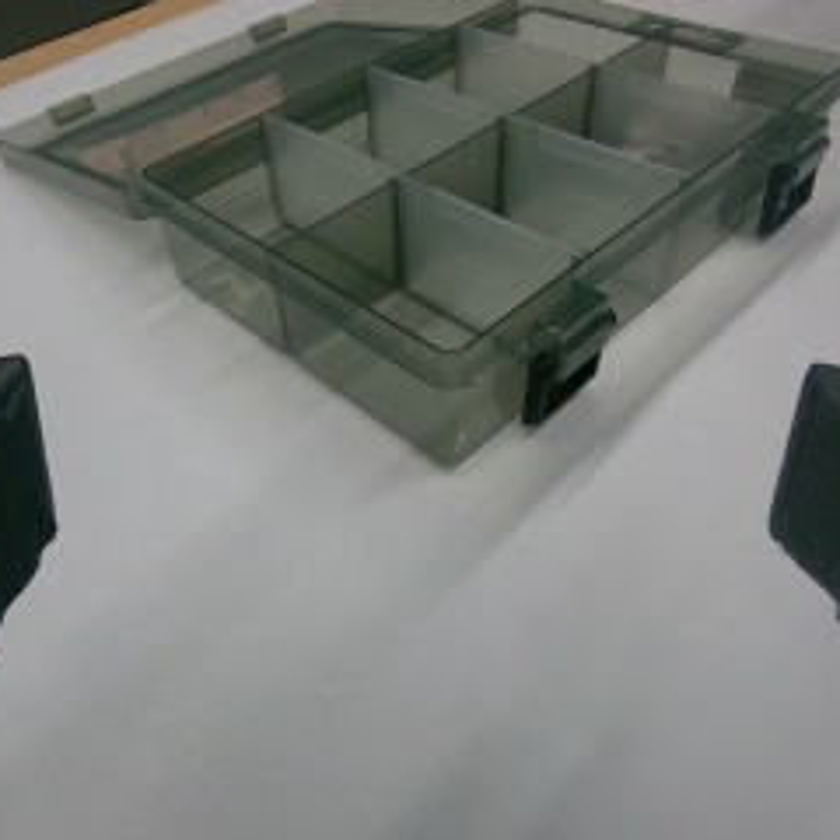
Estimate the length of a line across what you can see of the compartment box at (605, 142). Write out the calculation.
Actual size ≈ 21.8 cm
Opposite edges: (215, 301), (828, 53)
Size in pixels = √((828 - 215)² + (301 - 53)²) = 661 px
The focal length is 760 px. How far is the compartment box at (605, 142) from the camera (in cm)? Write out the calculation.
Depth = focal length × actual size / size in pixels = 760 × 21.8 / 661 = 25.1 cm
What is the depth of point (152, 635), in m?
0.170
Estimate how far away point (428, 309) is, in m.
0.239
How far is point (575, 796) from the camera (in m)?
0.139
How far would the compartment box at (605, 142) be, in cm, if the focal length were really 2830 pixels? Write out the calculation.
Depth = focal length × actual size / size in pixels = 2830 × 21.8 / 661 = 93.3 cm
